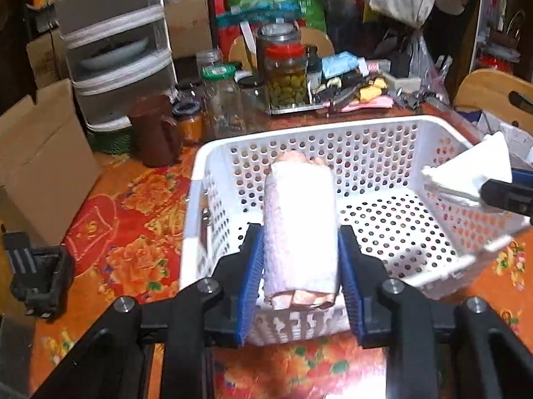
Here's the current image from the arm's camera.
Before I do anything, I need to know how wide the rolled pink-and-white towel is. In m, please.
The width of the rolled pink-and-white towel is 0.03 m.
Estimate how far from the lens the red-and-orange floral table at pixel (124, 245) is. In m, please.
The distance between the camera and the red-and-orange floral table comes out to 0.33 m.
I'd like to know the distance between the white perforated basket at pixel (216, 162) and the red-and-orange floral table. In m, please.
The straight-line distance between the white perforated basket and the red-and-orange floral table is 0.20 m.
